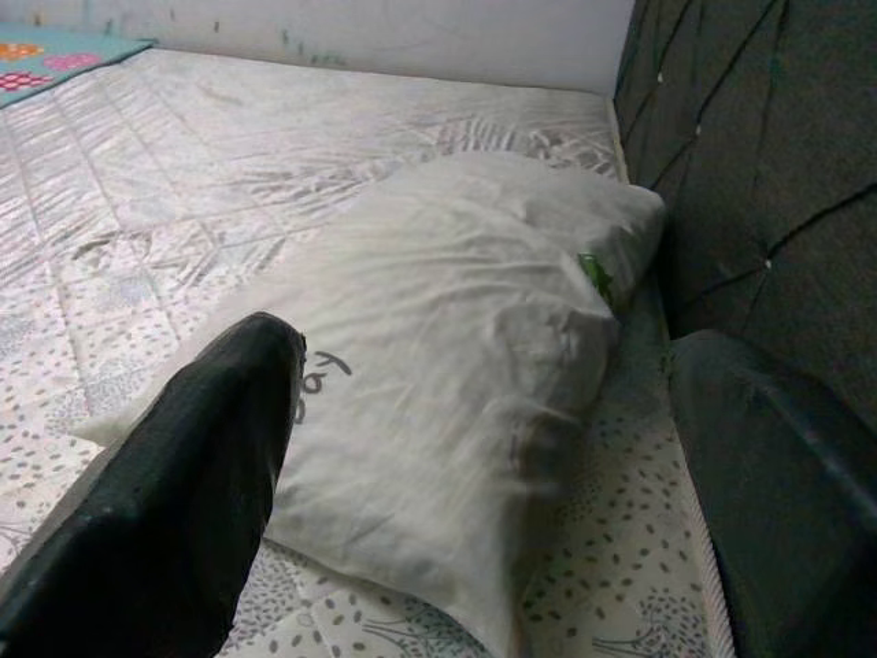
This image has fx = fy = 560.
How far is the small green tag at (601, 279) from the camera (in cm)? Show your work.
Actual size ≈ 4.7 cm
Endpoints: (583, 254), (612, 294)
Size in the image = √((612 - 583)² + (294 - 254)²) = 49 px
Depth = focal length × actual size / size in the image = 560 × 4.7 / 49 = 53.7 cm
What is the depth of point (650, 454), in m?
0.52
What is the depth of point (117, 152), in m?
0.96
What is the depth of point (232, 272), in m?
0.71
